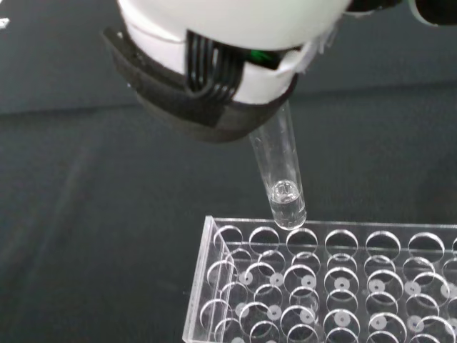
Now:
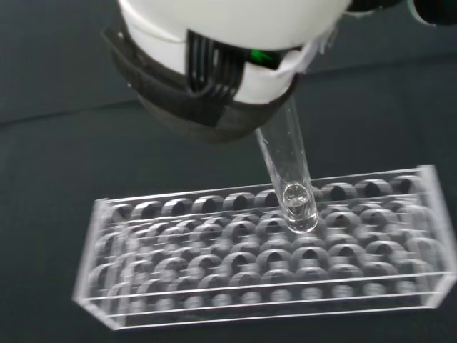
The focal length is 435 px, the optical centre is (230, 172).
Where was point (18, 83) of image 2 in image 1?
[111, 66]
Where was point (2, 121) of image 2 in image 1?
[93, 106]
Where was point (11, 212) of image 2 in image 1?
[98, 209]
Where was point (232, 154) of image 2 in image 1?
[352, 173]
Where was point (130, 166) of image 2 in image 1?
[229, 172]
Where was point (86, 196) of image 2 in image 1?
[180, 202]
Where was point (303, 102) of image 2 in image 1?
[444, 118]
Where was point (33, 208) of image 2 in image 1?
[122, 208]
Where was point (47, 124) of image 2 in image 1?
[140, 115]
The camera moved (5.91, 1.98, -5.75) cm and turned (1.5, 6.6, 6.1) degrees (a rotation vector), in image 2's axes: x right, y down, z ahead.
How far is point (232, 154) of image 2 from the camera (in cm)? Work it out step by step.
In image 1: (352, 173)
Lens distortion: small
Corrected for the turn = (352, 173) rotated by (-1.5, -6.6, -6.1) degrees = (300, 174)
Disparity in x = 300 - 232 = 68 px
Pixels from centre = 300 - 230 = 70 px
Depth = (focal length · move right - pixels from centre · move ahead) / disparity = (435 · 5.91 - 70 · (-5.75)) / 68 = (2570.85 - (-402.5)) / 68 = 2973.35 / 68 = 43.7 cm
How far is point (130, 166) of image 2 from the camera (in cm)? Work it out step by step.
In image 1: (229, 172)
Lens distortion: small
Corrected for the turn = (229, 172) rotated by (-1.5, -6.6, -6.1) degrees = (179, 186)
Disparity in x = 179 - 130 = 49 px
Pixels from centre = 179 - 230 = -51 px
Depth = (focal length · move right - pixels from centre · move ahead) / disparity = (435 · 5.91 - (-51) · (-5.75)) / 49 = (2570.85 - 293.25) / 49 = 2277.6 / 49 = 46.5 cm
